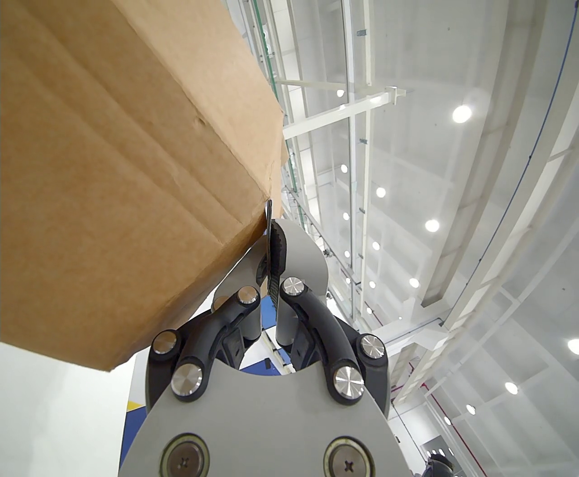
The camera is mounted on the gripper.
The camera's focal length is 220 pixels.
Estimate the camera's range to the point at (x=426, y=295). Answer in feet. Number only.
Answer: 12.3
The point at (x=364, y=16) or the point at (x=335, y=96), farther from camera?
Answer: point at (x=335, y=96)
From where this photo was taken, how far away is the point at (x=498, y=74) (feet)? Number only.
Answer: 6.0
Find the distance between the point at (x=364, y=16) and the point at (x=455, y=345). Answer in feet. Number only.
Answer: 18.5
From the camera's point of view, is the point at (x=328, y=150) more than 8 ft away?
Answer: yes
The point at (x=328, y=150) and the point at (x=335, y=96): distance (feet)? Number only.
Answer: 3.9
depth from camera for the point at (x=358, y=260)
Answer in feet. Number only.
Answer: 16.1
